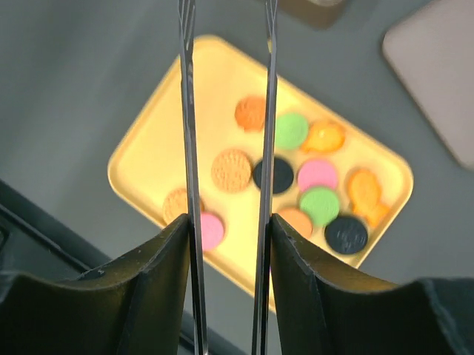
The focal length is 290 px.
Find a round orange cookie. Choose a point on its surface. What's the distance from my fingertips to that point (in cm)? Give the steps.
Where the fingertips would meet: at (229, 219), depth ≈ 14.9 cm
Round orange cookie: at (231, 169), depth ≈ 33.5 cm
Ahead = object depth - fingertip depth = 33.5 - 14.9 = 18.6 cm
Right of the fingertips ≈ -0.3 cm
Down from the fingertips ≈ -3.2 cm
Straight-line distance = √(ahead² + right² + down²) = √(18.6² + (-0.3)² + (-3.2)²) = 18.9 cm
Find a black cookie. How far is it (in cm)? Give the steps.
Position in the image: (346, 234)
Edges: (332, 221), (361, 249)
Size in the image = √((361 - 332)² + (249 - 221)²) = 40 px
Physical size ≈ 4.4 cm
Distance from the camera = focal length × physical size / size in the image = 290 × 4.4 / 40 = 31.9 cm
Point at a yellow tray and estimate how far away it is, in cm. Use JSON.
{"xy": [147, 162], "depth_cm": 35.6}
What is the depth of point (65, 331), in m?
0.042
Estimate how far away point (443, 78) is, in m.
0.322
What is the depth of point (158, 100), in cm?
35.2
